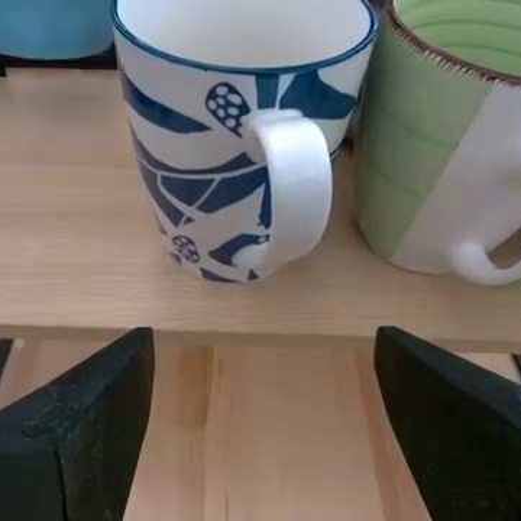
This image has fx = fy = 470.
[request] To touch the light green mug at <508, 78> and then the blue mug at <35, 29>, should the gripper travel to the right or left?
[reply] left
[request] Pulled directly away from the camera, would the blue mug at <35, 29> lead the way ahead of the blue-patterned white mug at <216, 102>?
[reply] yes
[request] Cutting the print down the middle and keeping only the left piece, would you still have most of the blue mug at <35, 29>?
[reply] yes
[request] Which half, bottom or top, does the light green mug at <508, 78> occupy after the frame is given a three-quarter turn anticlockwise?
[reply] bottom
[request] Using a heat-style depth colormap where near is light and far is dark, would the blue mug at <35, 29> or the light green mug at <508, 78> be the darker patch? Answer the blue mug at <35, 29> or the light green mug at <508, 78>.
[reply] the blue mug
